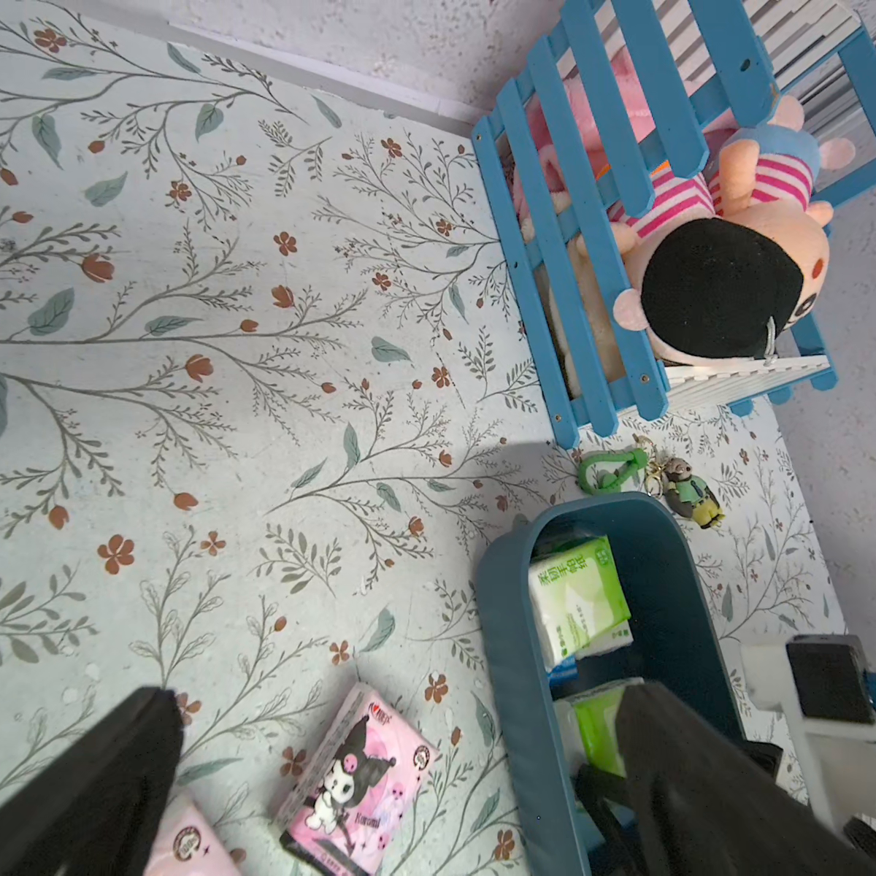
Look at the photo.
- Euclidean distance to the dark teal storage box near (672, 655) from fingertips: 36.0cm
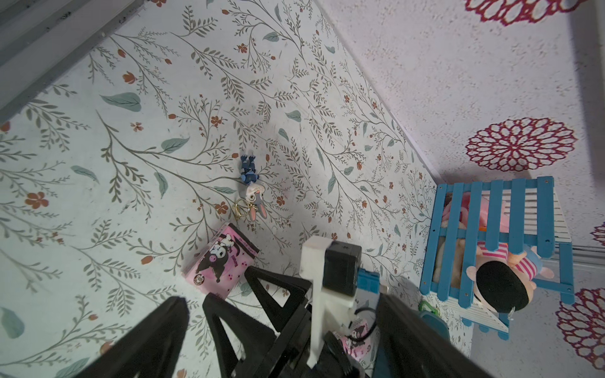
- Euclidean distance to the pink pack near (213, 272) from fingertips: 16.9cm
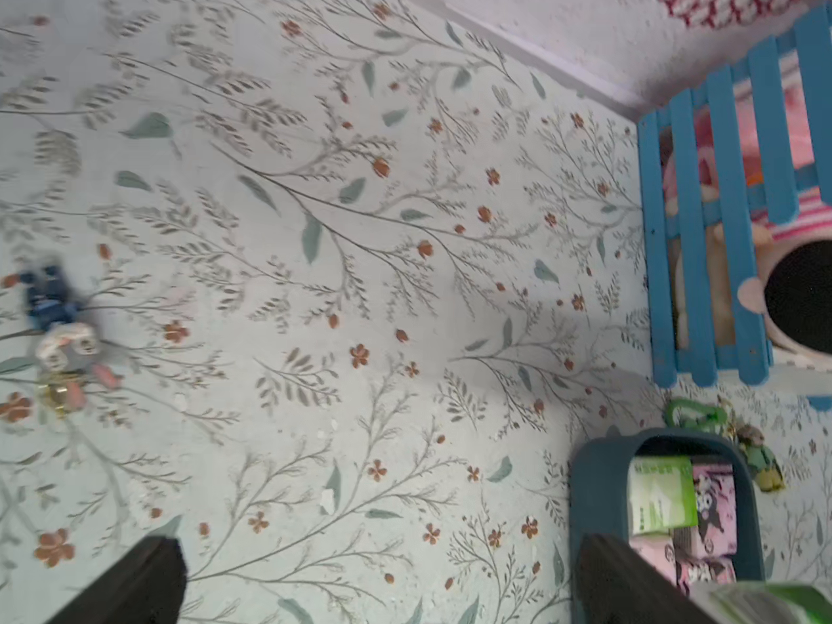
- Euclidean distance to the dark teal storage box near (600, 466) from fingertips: 32.7cm
